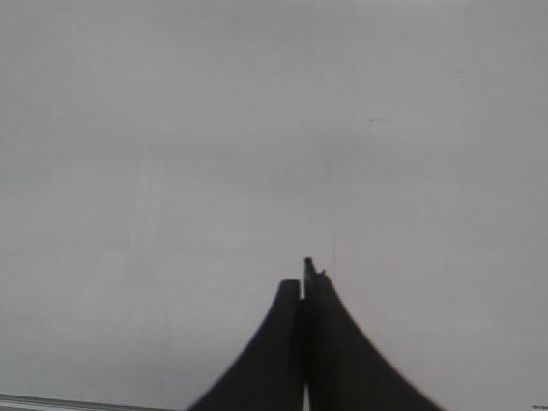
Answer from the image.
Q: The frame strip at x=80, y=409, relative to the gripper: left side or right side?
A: left
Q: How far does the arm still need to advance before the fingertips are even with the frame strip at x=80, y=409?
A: 7.7 in
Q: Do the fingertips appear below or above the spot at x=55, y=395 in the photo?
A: above
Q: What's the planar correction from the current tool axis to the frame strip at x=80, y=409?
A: left 6.9 in; down 9.0 in
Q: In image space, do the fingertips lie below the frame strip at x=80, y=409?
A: no
